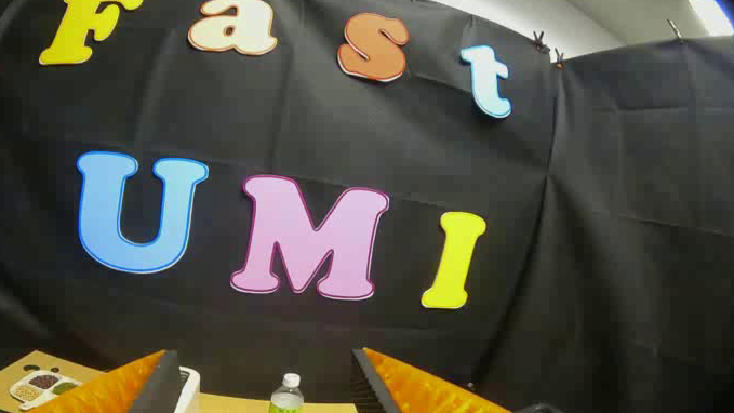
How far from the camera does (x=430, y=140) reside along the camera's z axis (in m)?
0.952

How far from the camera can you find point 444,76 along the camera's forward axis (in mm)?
981

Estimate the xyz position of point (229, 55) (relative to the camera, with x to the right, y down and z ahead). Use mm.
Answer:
(-328, -453, 787)

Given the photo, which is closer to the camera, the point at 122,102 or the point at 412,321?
the point at 122,102

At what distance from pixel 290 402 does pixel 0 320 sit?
36.93 inches

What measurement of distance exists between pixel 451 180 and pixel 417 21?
0.573 meters

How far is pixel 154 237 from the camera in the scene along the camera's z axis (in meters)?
0.725

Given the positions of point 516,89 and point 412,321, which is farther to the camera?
point 516,89

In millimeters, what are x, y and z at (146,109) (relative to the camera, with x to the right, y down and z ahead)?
(-526, -285, 719)

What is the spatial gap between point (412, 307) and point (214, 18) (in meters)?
1.053

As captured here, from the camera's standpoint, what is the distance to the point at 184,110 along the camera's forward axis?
2.460 ft

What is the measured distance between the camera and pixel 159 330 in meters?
0.726

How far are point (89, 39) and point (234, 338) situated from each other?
41.17 inches

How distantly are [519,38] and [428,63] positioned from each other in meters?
0.487

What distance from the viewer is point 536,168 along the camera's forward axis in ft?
3.548

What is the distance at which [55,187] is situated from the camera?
25.20 inches

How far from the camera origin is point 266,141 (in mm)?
812

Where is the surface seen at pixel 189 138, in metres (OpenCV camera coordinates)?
(-0.414, -0.191, 0.754)

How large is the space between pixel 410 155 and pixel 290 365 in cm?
70.9

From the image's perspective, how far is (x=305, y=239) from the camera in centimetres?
83.7

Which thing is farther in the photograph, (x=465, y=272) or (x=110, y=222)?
(x=465, y=272)
